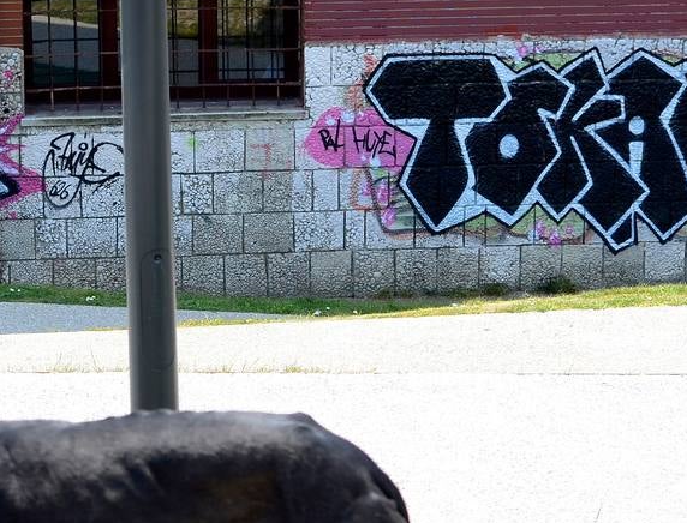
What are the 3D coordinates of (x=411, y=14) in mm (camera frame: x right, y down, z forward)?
(607, -2220, 16572)

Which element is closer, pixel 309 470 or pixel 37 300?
pixel 309 470

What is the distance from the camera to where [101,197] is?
16.4 m

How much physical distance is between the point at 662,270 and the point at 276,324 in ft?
19.0

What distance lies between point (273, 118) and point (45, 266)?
2.46 metres

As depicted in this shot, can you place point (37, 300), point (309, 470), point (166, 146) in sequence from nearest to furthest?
1. point (309, 470)
2. point (166, 146)
3. point (37, 300)

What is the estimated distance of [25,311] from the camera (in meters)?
13.5

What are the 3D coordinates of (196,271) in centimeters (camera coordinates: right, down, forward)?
(-134, 9, 1653)

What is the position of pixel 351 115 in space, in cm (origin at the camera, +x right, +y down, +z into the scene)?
(7, -133, 1665)

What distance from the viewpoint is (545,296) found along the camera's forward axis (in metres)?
15.6

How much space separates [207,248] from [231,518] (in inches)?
498

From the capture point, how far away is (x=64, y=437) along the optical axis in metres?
4.04

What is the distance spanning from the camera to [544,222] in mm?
17058

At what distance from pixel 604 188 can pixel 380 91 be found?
231 cm

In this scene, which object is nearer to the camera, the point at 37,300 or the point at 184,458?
the point at 184,458

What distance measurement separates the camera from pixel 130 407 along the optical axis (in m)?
7.80

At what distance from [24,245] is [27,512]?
12.6m

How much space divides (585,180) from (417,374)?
739cm

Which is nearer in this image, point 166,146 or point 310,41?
point 166,146

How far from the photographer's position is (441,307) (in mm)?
15294

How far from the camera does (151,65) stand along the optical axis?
22.2ft

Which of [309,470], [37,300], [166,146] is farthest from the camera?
[37,300]

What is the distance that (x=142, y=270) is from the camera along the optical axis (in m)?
6.83
